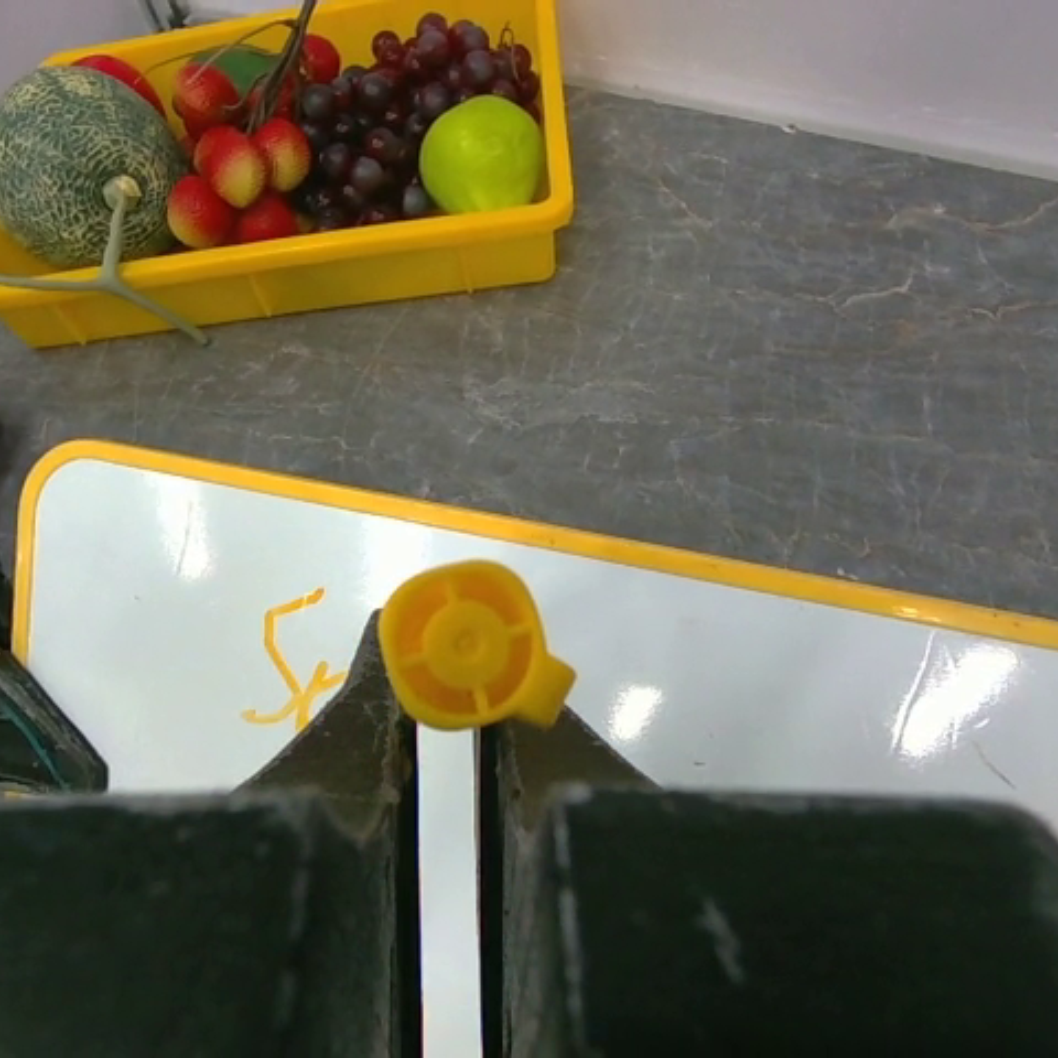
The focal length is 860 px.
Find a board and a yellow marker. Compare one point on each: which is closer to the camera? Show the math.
Board: pixel (199, 596), depth ≈ 24.9 cm
Yellow marker: pixel (470, 662), depth ≈ 8.9 cm
Comparison: 8.9 < 24.9
Closer: yellow marker
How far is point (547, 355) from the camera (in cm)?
48.3
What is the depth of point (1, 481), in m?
0.508
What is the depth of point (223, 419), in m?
0.502
